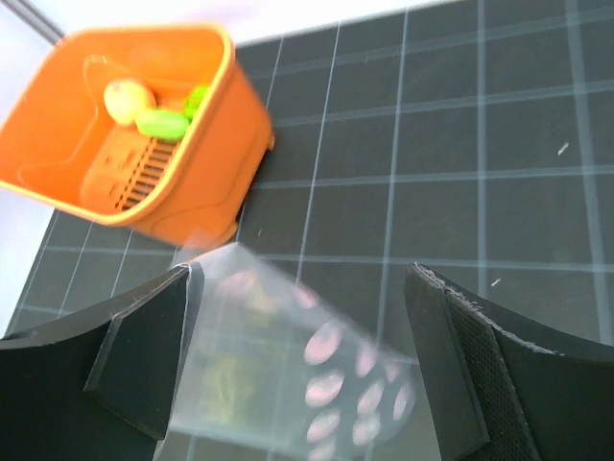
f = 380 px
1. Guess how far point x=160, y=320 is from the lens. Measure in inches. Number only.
4.3
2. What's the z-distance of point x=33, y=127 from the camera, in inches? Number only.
23.1
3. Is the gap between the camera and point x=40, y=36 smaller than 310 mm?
nope
